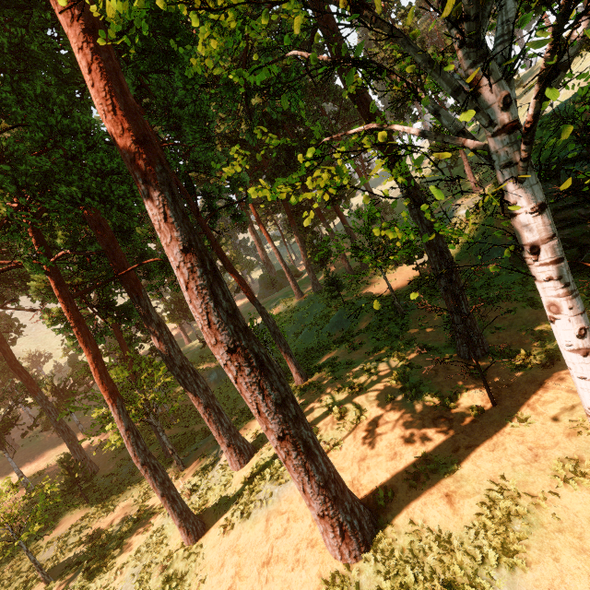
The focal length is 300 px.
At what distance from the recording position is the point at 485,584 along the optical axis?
238 inches

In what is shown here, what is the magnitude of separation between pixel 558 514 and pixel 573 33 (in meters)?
9.29

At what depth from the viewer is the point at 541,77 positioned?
12.0ft

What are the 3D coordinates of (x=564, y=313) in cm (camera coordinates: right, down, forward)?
(496, 35, 542)

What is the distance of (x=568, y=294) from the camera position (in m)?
5.32

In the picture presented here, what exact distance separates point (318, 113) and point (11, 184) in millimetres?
30309

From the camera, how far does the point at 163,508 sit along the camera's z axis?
14883 millimetres

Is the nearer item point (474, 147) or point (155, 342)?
point (474, 147)

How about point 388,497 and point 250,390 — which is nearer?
point 250,390

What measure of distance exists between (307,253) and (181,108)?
838 inches

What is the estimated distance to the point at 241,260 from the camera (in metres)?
64.8

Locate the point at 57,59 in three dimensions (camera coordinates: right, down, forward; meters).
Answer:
(-6.95, -6.90, 8.64)

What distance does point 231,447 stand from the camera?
1356cm

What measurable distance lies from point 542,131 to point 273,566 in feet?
85.3

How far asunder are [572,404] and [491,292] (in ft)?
30.1

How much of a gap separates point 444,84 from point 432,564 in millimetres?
9768

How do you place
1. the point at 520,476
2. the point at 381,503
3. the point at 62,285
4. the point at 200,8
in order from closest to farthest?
the point at 200,8 < the point at 520,476 < the point at 381,503 < the point at 62,285

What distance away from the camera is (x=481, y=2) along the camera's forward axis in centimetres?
429

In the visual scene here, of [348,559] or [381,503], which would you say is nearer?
[348,559]

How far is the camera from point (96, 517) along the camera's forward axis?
17109 mm

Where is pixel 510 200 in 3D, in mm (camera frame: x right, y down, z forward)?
(3882, -1704, 5320)

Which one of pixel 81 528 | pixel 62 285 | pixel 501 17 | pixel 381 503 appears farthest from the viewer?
pixel 81 528

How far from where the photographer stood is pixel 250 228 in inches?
2164
